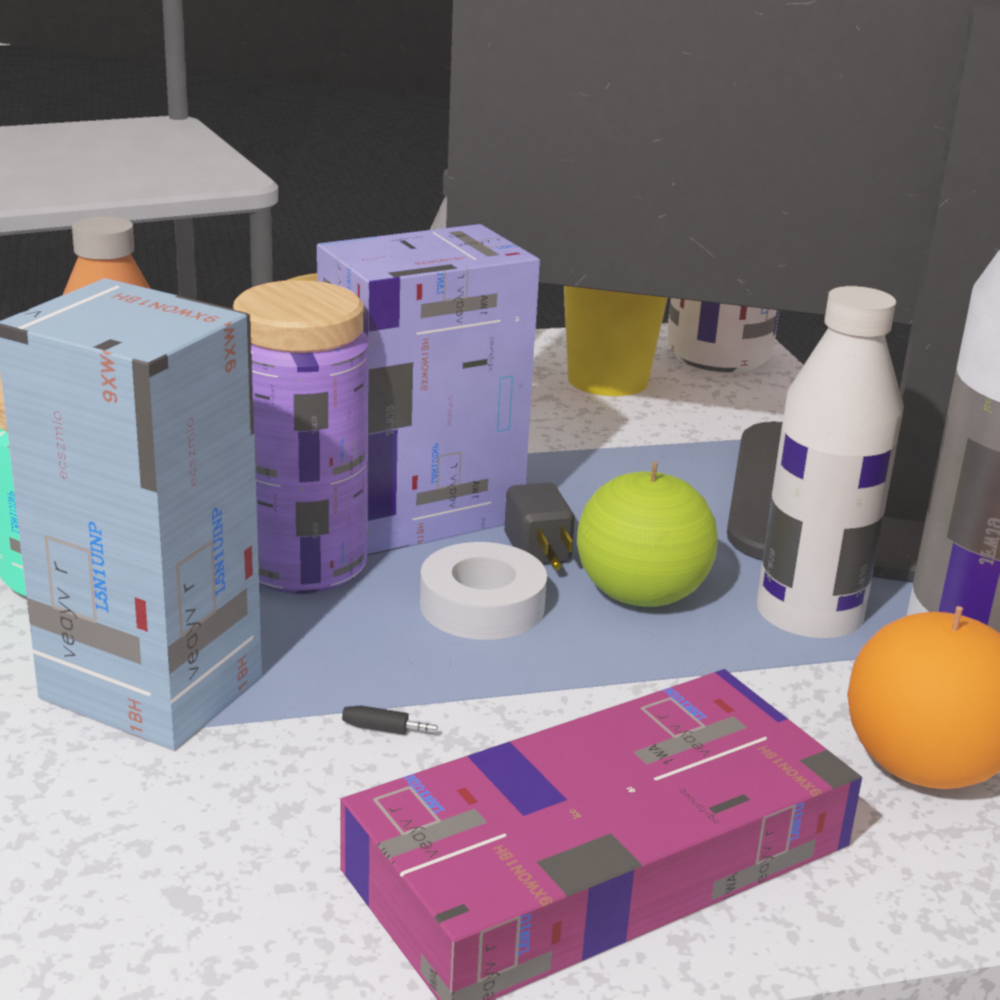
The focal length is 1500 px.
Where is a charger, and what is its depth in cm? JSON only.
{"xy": [540, 522], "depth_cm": 77.1}
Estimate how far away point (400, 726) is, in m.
0.647
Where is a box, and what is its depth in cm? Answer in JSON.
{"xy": [591, 833], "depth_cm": 54.5}
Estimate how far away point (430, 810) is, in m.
0.552
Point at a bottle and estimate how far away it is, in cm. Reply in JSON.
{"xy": [833, 472], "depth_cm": 69.5}
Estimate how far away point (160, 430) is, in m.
0.568
